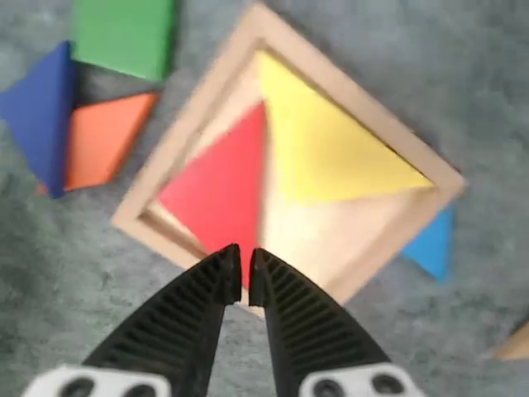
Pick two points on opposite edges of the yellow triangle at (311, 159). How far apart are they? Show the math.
Physical span ~ 4.7 cm
Edge pixels: (284, 193), (348, 115)
Span in the image = sqrt((348 - 284)**2 + (193 - 115)**2) = 101 px
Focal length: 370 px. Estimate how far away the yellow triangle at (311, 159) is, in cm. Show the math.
Distance = focal length * physical span / span in the image = 370 * 4.7 / 101 = 17.2 cm
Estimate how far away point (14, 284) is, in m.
0.213
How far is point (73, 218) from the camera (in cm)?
19.7
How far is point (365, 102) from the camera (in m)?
0.162
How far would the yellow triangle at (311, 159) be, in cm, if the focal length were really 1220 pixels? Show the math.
Distance = focal length * physical span / span in the image = 1220 * 4.7 / 101 = 56.8 cm
